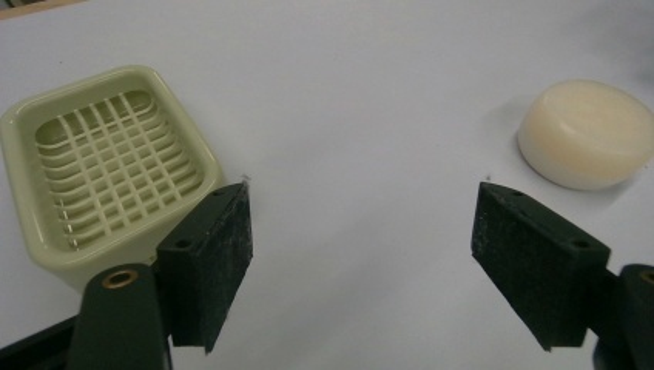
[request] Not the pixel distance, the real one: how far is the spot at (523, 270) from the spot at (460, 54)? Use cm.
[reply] ~24.2 cm
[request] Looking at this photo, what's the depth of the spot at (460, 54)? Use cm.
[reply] ~27.4 cm
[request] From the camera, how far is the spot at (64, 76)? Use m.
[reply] ~0.249 m
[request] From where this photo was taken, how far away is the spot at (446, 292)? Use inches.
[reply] ~6.4 in
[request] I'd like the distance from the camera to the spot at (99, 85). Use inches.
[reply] ~7.8 in
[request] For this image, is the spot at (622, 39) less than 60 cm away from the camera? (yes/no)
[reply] Yes
